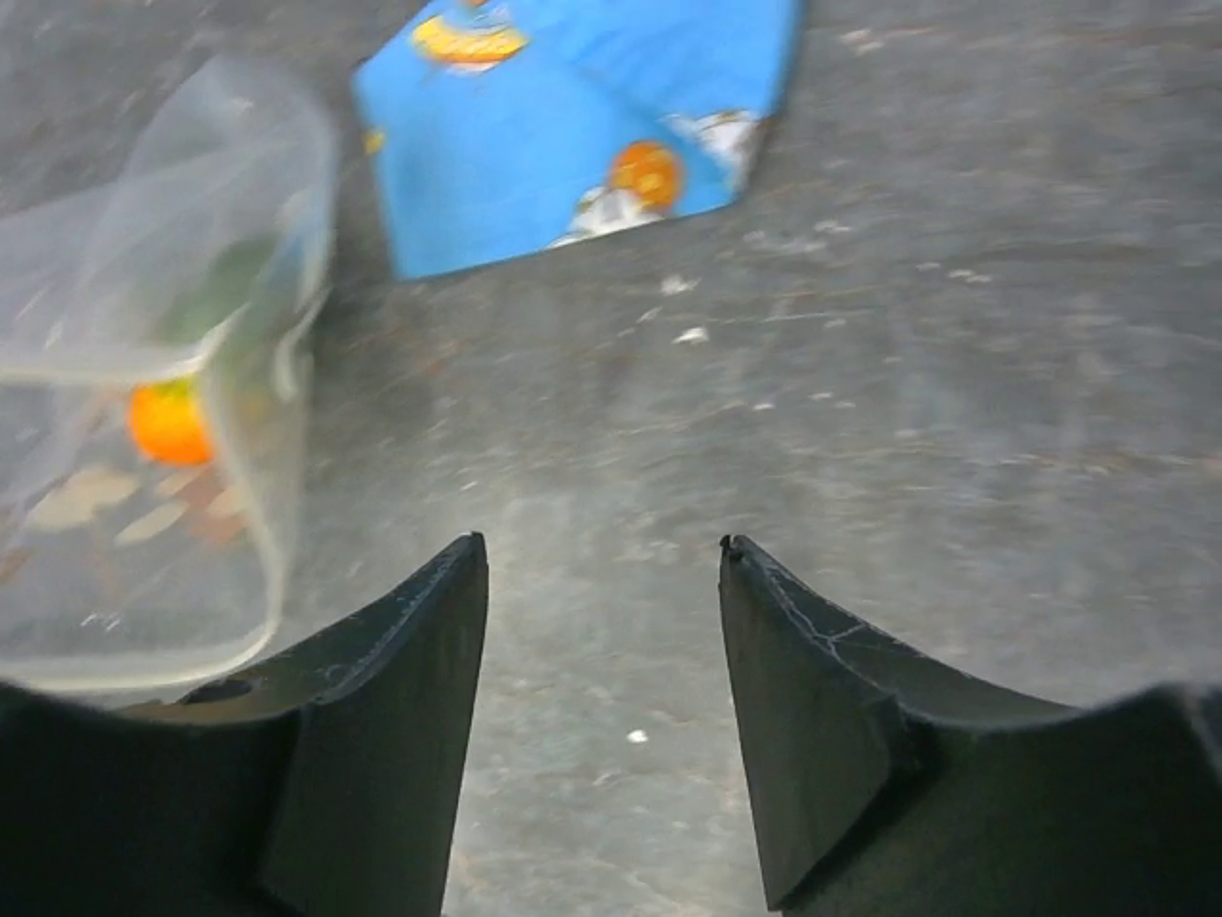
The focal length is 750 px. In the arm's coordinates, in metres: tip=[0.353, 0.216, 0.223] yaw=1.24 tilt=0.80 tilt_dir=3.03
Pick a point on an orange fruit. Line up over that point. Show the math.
Orange fruit: at (646, 167)
Spot straight below the gripper: (701, 448)
Offset right in the picture ~ -0.026 m
Offset up in the picture ~ 0.128 m
Picture right, in the arm's axes = (cos(yaw), sin(yaw)) = (cos(1.24), sin(1.24)) = (0.325, 0.946)
Picture up, in the arm's axes = (-sin(yaw), cos(yaw)) = (-0.946, 0.325)
Move = offset right * picture right + offset up * picture up = -0.026 * (0.325, 0.946) + 0.128 * (-0.946, 0.325) = (-0.130, 0.017) m
New position = tip + move = (0.353, 0.216) + (-0.130, 0.017) = (0.223, 0.233) m
Length of the move = sqrt((-0.130)**2 + 0.017**2) = 0.131 m
Lined up already (within 0.02 m)? 0.131 >= 0.02, so no
